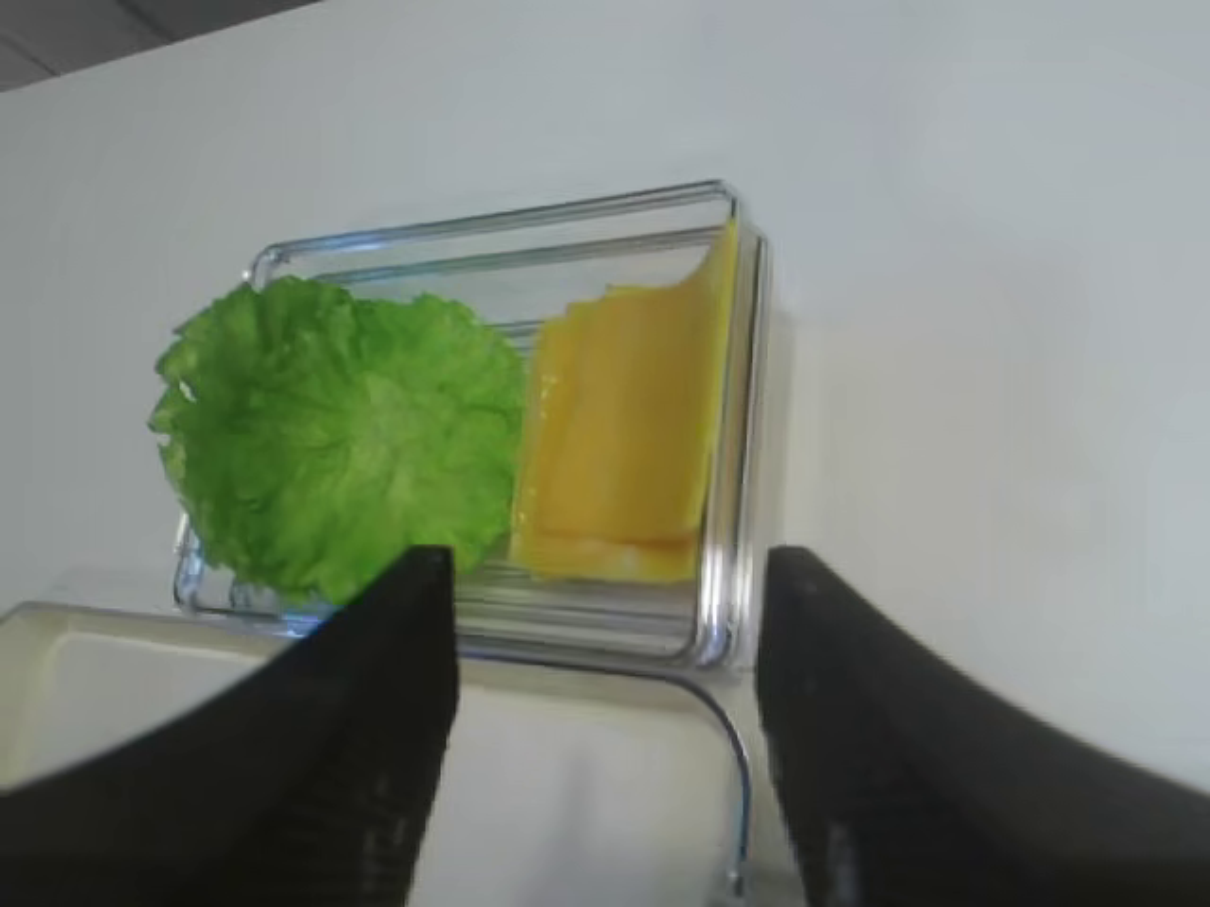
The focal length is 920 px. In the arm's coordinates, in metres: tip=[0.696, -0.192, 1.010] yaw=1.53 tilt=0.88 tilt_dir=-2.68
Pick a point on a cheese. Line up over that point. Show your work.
Cheese: pixel (624, 433)
Going straight down, the gripper lands at: (914, 700)
Offset right in the image ~ -0.067 m
Offset up in the image ~ 0.078 m
Image right, in the arm's axes = (cos(yaw), sin(yaw)) = (cos(1.53), sin(1.53)) = (0.041, 0.999)
Image up, in the arm's axes = (-sin(yaw), cos(yaw)) = (-0.999, 0.041)
Move = offset right * image right + offset up * image up = -0.067 * (0.041, 0.999) + 0.078 * (-0.999, 0.041) = (-0.081, -0.064) m
New position = tip + move = (0.696, -0.192) + (-0.081, -0.064) = (0.615, -0.256) m
Length of the move = sqrt((-0.081)**2 + (-0.064)**2) = 0.103 m
Lined up before moving (within 0.02 m)? 0.103 >= 0.02, so no
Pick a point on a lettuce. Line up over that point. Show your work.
Lettuce: pixel (331, 433)
Going straight down, the gripper lands at: (914, 700)
Offset right in the image ~ -0.187 m
Offset up in the image ~ 0.097 m
Image right, in the arm's axes = (cos(yaw), sin(yaw)) = (cos(1.53), sin(1.53)) = (0.041, 0.999)
Image up, in the arm's axes = (-sin(yaw), cos(yaw)) = (-0.999, 0.041)
Move = offset right * image right + offset up * image up = -0.187 * (0.041, 0.999) + 0.097 * (-0.999, 0.041) = (-0.105, -0.183) m
New position = tip + move = (0.696, -0.192) + (-0.105, -0.183) = (0.591, -0.375) m
Length of the move = sqrt((-0.105)**2 + (-0.183)**2) = 0.211 m
Lined up before moving (within 0.02 m)? 0.211 >= 0.02, so no
